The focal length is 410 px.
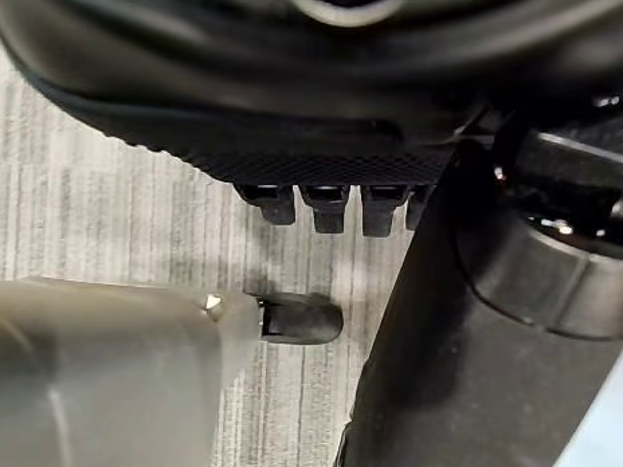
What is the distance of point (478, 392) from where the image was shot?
0.072 meters

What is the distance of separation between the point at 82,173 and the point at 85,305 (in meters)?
0.520

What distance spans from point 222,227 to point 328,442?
13.62 inches

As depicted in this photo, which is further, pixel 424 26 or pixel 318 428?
pixel 318 428

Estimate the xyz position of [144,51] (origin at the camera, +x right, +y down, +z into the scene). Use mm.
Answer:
(-22, -24, 58)

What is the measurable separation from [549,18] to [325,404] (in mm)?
603

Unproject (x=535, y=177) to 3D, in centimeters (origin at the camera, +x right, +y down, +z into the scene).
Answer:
(3.6, -0.9, 6.3)

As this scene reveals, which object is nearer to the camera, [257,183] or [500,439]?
[500,439]

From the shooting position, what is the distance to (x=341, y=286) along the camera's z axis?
1.930 ft

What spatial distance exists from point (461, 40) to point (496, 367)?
54 millimetres

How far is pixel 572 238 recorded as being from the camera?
0.059 metres

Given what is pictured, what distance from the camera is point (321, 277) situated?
1.926 ft

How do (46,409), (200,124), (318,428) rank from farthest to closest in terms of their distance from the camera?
(318,428), (46,409), (200,124)

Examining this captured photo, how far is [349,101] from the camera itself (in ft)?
0.200

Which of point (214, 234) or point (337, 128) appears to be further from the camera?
point (214, 234)

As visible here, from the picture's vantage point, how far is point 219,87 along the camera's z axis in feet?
0.204

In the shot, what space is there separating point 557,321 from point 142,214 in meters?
0.594

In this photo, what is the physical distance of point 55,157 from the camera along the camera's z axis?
23.57 inches

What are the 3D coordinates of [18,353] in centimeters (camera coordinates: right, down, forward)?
(-7.0, 2.9, 10.6)

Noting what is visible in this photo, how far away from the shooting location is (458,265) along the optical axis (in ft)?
0.231

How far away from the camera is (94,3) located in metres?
0.054

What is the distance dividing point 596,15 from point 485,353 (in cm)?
5.3

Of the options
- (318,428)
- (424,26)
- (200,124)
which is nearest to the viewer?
(424,26)
